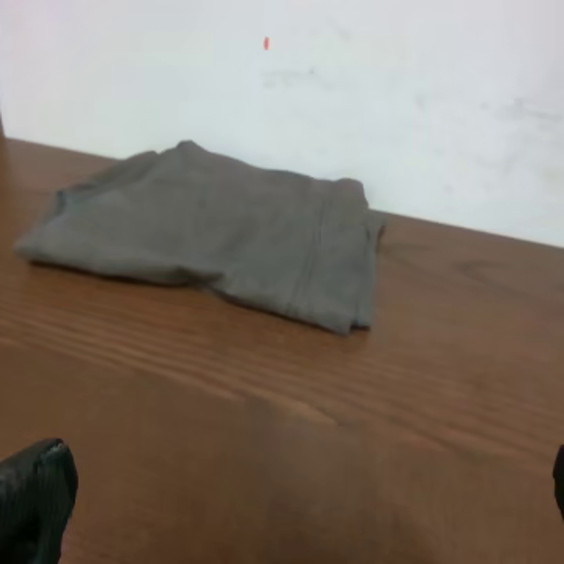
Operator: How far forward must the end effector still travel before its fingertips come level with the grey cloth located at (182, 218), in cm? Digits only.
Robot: 39.5
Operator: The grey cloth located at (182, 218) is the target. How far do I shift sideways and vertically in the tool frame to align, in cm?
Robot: left 13.0 / down 8.7
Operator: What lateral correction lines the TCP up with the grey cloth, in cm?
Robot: left 13.0
